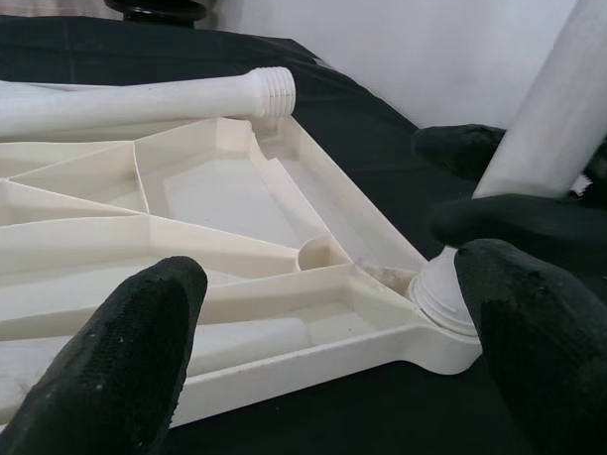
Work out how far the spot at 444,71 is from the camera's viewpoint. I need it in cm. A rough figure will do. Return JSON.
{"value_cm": 57}
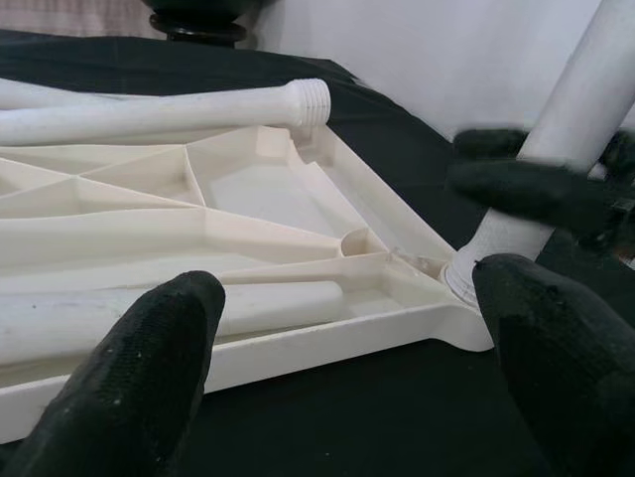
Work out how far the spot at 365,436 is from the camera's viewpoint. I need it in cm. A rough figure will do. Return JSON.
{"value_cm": 20}
